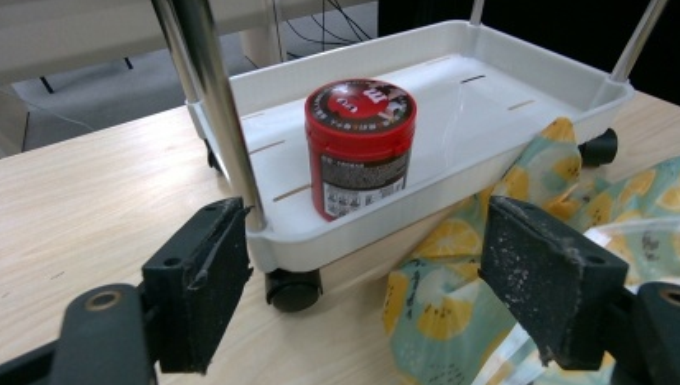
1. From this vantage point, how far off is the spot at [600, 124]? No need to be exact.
About 28 cm.
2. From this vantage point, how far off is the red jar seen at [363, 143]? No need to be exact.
About 19 cm.
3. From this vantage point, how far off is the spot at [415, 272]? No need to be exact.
About 21 cm.
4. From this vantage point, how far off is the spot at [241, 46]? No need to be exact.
About 212 cm.
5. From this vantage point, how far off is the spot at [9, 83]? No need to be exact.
About 122 cm.
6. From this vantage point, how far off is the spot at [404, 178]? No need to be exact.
About 22 cm.
